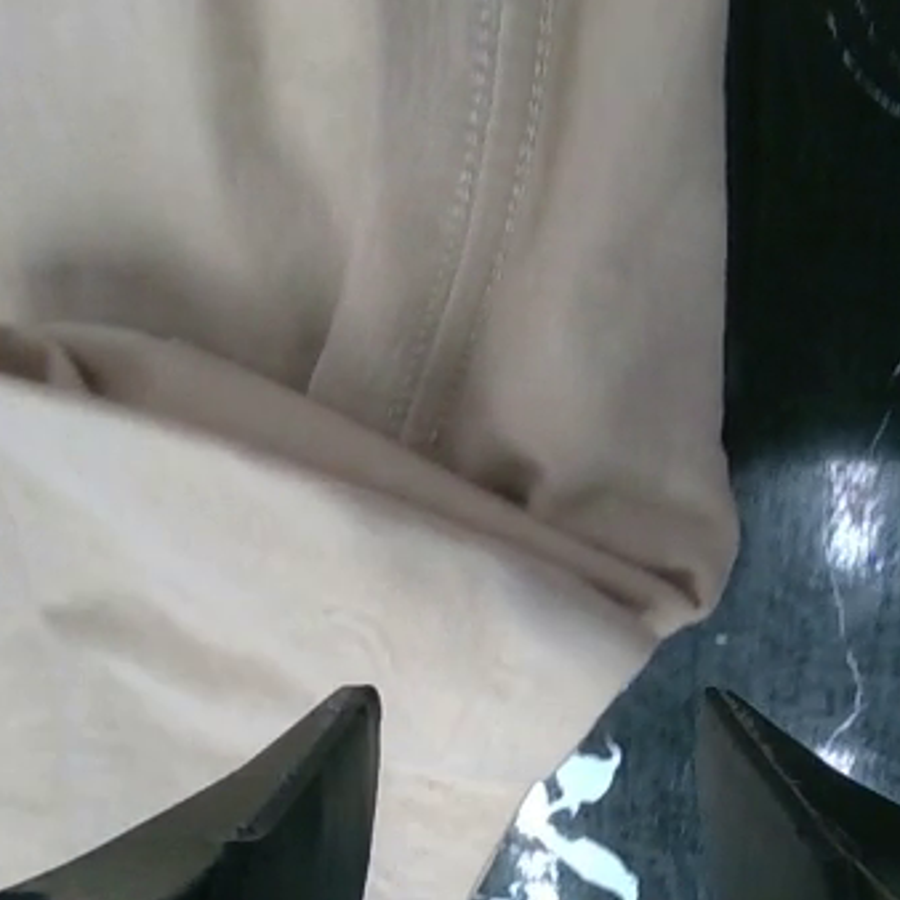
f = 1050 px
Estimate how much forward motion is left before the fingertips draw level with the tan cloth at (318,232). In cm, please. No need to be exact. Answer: 7 centimeters
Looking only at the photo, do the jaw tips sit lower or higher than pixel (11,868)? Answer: higher
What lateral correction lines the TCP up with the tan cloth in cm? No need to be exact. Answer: 4 centimeters to the left
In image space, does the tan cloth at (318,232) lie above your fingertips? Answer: yes
